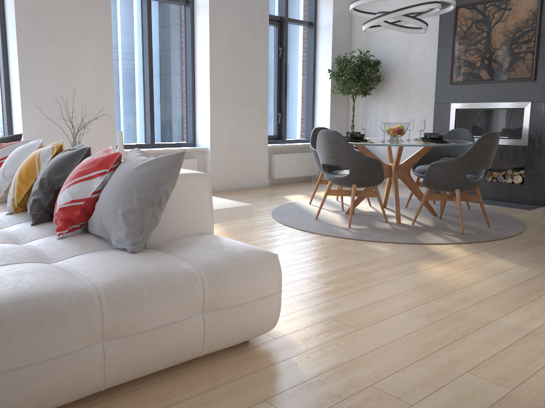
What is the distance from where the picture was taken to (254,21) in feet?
22.8

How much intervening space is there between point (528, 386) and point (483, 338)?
43cm

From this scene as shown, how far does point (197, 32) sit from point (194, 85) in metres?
0.67

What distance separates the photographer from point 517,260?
12.2 ft

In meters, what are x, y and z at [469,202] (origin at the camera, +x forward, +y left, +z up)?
(6.29, -2.39, 0.02)

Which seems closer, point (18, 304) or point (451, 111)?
point (18, 304)

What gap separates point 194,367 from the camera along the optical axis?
2.07m

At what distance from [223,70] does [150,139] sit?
1.32m

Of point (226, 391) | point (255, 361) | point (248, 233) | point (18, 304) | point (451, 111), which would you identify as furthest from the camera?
point (451, 111)

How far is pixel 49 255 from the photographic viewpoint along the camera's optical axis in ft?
7.12

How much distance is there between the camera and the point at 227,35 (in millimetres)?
6696

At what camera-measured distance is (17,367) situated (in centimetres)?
156

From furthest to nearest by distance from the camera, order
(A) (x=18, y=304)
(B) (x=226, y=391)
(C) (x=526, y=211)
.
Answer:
(C) (x=526, y=211), (B) (x=226, y=391), (A) (x=18, y=304)

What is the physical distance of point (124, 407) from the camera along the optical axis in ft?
5.85

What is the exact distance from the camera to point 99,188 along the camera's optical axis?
7.98 feet

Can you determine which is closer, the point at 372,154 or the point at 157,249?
the point at 157,249

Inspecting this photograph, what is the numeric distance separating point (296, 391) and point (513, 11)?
577cm

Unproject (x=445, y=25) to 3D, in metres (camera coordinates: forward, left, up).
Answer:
(6.72, -2.24, 2.32)

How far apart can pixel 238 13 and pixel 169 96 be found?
56.0 inches

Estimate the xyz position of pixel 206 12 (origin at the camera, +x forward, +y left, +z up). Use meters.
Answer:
(6.50, 0.83, 2.42)

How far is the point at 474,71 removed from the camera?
21.2ft

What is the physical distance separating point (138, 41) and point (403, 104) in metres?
3.87

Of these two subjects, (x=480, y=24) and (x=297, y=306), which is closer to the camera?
(x=297, y=306)
